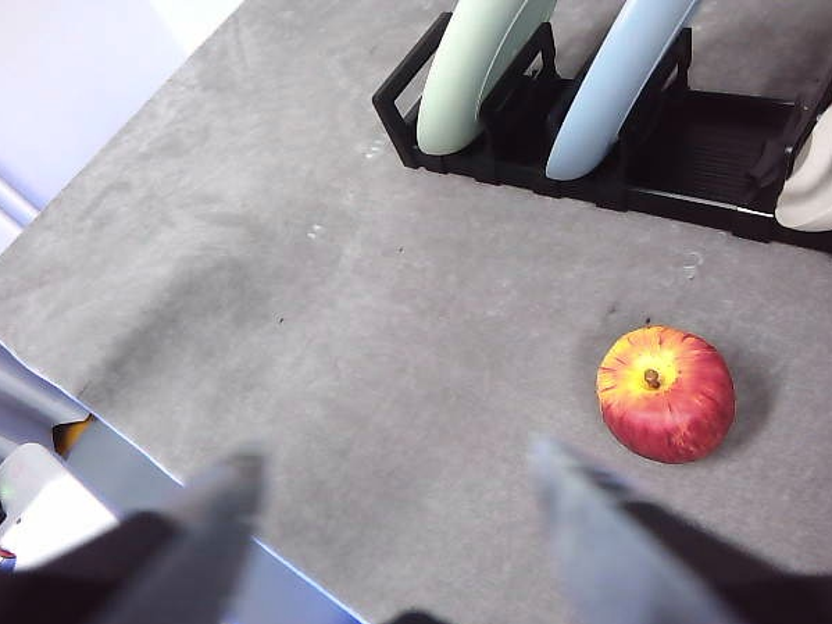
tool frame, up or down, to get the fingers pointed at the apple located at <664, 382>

Down.

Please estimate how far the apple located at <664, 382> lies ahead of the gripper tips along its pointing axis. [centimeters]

18.3 centimeters.

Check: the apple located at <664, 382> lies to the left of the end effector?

No.

